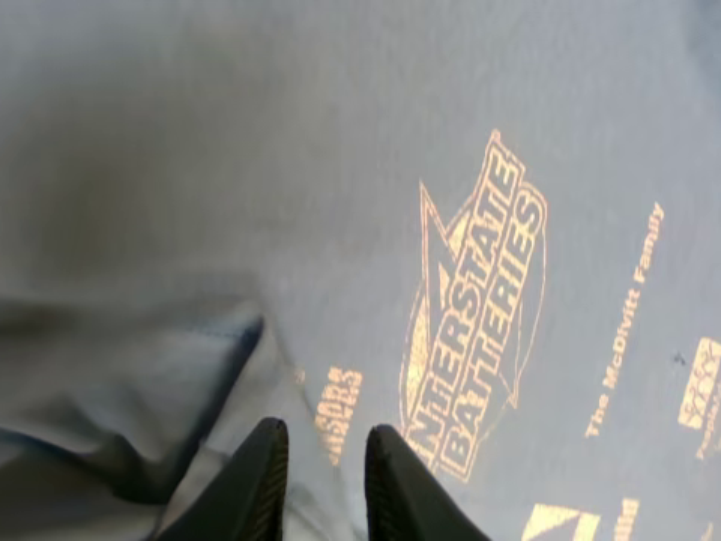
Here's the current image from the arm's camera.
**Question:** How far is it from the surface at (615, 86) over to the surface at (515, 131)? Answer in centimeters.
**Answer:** about 5.0 cm

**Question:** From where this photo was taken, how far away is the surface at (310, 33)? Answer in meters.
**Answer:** about 0.140 m

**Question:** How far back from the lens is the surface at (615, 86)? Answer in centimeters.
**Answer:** about 18.9 cm

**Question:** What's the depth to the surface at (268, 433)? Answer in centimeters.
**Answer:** about 8.5 cm

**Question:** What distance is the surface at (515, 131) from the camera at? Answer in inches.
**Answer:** about 6.8 in

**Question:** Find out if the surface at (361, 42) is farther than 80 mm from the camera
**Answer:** yep

